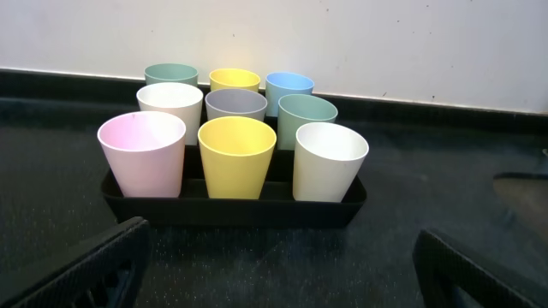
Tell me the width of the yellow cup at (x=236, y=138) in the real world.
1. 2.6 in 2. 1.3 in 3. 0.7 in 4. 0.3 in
1. 2.6 in
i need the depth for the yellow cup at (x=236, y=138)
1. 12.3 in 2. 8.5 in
1. 12.3 in
